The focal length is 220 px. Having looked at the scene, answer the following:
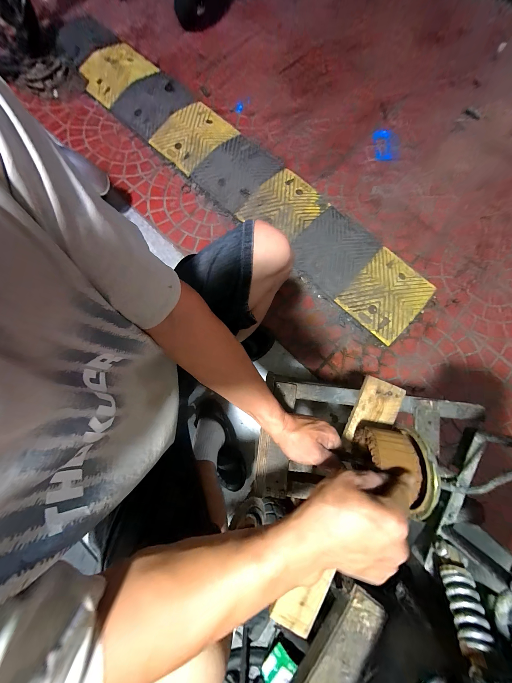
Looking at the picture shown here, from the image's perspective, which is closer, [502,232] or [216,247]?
[216,247]

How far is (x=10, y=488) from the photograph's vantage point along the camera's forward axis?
17.3cm

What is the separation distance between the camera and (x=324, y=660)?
349 mm

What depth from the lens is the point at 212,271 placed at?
15.05 inches

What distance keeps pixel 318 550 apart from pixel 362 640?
1.000ft

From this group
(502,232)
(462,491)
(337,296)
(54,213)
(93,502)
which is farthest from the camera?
(502,232)

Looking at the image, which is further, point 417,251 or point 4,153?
point 417,251

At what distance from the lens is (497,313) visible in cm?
82.7

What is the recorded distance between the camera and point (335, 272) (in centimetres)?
81.6

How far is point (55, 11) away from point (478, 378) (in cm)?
236.7

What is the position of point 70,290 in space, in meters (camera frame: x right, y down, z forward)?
(-0.162, -0.044, 0.195)

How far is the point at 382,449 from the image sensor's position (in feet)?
1.058

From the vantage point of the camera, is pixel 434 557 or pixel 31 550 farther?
pixel 434 557

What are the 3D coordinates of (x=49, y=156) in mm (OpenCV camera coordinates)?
(-153, -136, 165)

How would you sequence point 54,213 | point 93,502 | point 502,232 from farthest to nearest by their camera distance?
point 502,232 → point 93,502 → point 54,213

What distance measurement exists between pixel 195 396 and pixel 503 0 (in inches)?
100.49

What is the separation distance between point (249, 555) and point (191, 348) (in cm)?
23.7

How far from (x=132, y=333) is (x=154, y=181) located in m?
0.917

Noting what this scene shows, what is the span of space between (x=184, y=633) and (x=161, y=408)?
9.59 inches

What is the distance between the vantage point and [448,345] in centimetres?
79.6

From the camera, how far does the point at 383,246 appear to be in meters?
0.862

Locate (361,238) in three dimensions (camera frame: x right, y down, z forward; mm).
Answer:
(405, -394, 855)

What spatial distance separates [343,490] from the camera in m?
0.250
